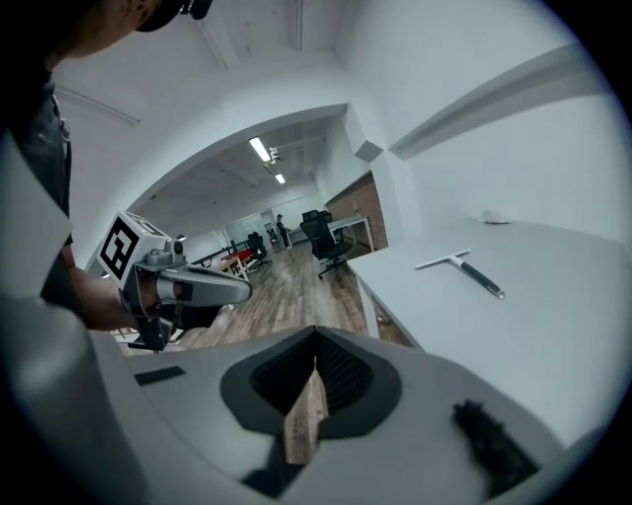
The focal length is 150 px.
(1) How much further from the lens than the spot at pixel 191,272 is the spot at pixel 449,306?
Solution: 0.118 meters
(2) Which of the spot at pixel 452,290 and the spot at pixel 438,220 is at the greater distance from the camera?
Solution: The spot at pixel 438,220
(3) Let me know the depth of the spot at pixel 393,177.
Solution: 1.319 meters
(4) If I drew a straight line from the spot at pixel 393,177 to the spot at pixel 191,272, how long would it be?
Solution: 1.689 meters
(5) Give me the depth of the spot at pixel 241,212.
Solution: 5.272 meters
